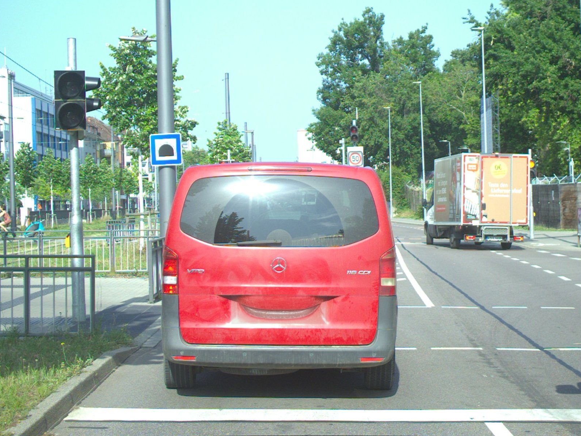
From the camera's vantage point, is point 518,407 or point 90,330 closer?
point 518,407

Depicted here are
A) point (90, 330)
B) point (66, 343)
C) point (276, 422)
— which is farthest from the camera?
point (90, 330)

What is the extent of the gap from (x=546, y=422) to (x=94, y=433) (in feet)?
10.4

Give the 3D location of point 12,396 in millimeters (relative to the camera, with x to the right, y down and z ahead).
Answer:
(-2041, 1302, 9164)

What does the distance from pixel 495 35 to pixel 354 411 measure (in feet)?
223

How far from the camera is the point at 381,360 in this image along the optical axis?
903cm

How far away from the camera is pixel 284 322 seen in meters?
9.38

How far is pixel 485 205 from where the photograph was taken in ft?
127

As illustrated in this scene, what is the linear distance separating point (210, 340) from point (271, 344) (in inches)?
17.7

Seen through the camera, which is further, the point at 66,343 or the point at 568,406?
the point at 66,343

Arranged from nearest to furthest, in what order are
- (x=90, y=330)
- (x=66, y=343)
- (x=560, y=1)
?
(x=66, y=343) → (x=90, y=330) → (x=560, y=1)

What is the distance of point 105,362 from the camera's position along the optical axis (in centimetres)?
1100

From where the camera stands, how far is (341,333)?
9075 mm

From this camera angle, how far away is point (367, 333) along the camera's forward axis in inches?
358

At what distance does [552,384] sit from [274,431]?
3.30 meters

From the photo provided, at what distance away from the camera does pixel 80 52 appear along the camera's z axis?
15.6m

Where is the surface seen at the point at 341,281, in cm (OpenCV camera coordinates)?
(37, 46, 906)

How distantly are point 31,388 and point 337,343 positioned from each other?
243 centimetres

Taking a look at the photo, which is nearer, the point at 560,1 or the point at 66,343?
the point at 66,343

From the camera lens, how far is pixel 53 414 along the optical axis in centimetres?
830

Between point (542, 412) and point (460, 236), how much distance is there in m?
31.5

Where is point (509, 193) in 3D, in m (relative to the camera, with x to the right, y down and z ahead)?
(6.82, -0.77, 38.71)

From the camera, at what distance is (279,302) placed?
29.9 ft
